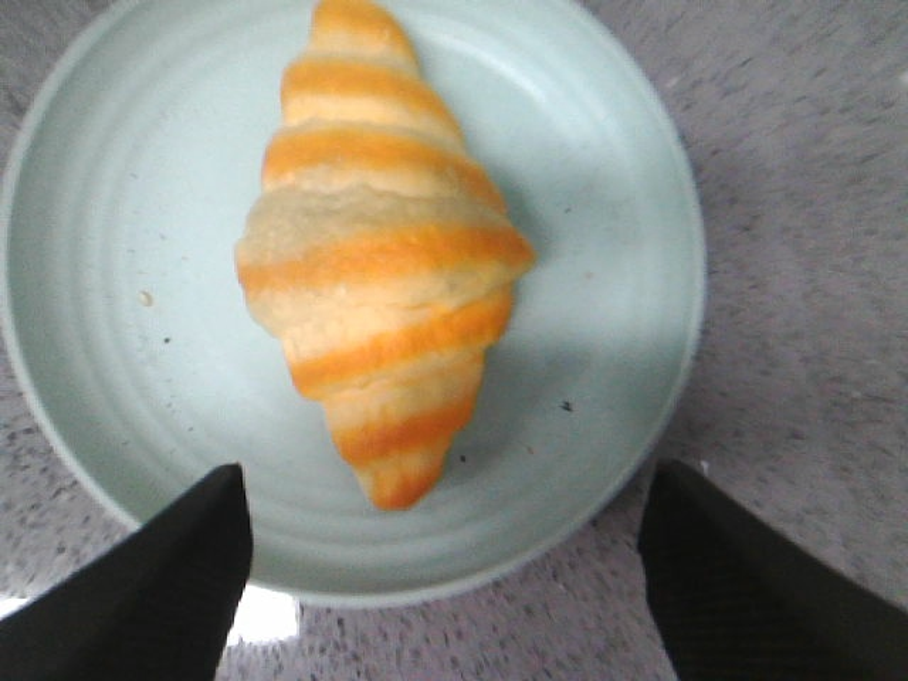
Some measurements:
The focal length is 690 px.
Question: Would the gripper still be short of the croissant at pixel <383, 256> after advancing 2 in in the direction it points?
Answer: Yes

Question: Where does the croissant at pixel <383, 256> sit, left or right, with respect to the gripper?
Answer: Looks like left.

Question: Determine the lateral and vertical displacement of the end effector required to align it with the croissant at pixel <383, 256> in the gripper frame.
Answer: It's 0.7 in to the left and 1.1 in up in the gripper's frame.

